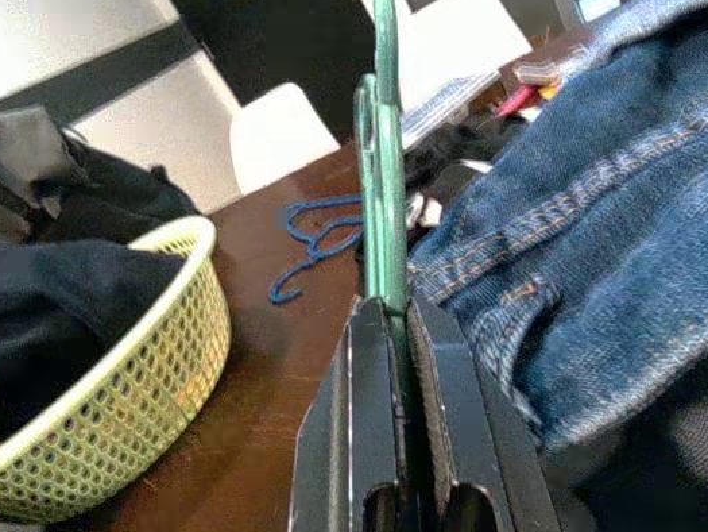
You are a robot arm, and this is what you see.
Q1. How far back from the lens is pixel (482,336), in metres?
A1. The camera is 0.127 metres from pixel (482,336).

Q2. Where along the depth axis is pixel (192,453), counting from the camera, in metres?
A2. Pixel (192,453) sits about 0.376 metres away.

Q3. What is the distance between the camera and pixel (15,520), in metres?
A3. 0.354 metres, roughly.

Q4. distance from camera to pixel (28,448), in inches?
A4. 12.4 inches.

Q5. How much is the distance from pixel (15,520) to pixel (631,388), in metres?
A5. ~0.398 metres

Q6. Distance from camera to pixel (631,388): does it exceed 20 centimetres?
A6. no

